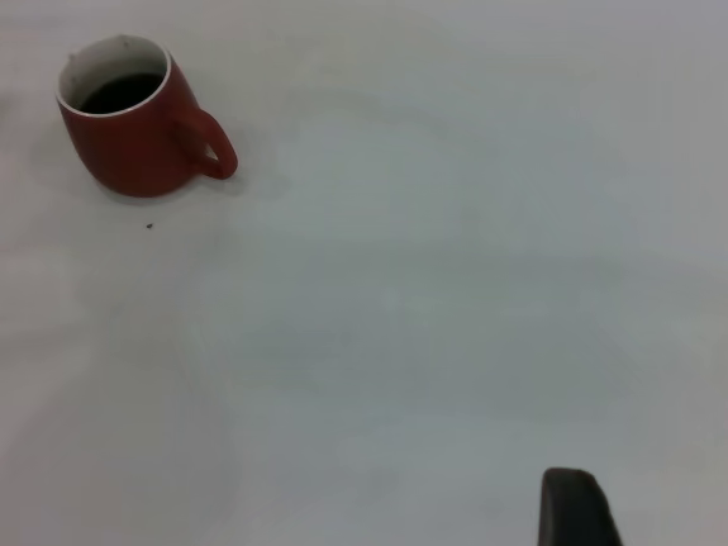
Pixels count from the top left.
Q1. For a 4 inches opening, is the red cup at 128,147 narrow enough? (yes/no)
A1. yes

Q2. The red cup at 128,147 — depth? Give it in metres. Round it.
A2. 0.48 metres

